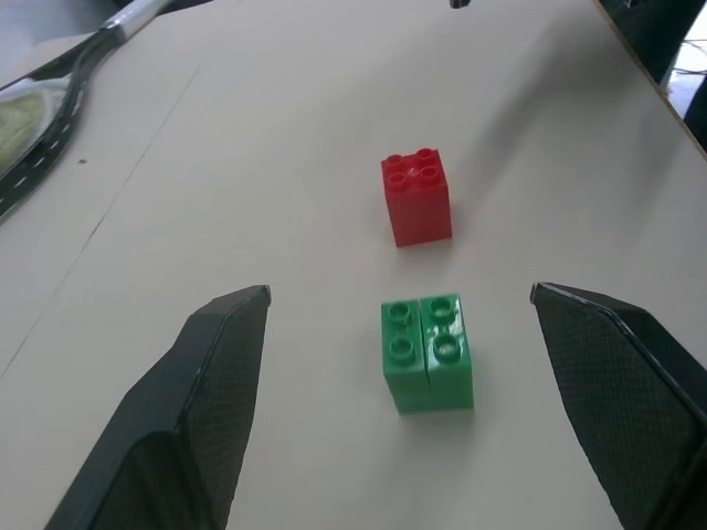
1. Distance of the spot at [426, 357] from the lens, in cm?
16.4 cm
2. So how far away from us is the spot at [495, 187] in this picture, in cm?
26.0 cm
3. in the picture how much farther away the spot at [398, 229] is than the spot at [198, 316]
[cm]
16.1 cm
